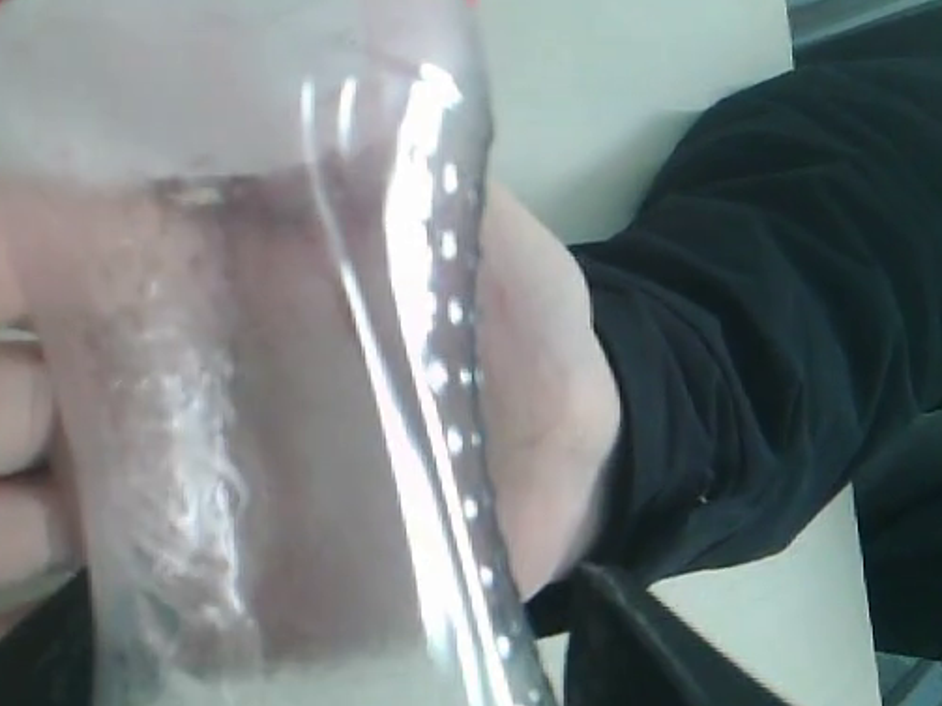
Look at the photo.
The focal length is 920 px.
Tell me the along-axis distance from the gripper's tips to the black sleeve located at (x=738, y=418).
13 centimetres

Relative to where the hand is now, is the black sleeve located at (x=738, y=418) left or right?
right

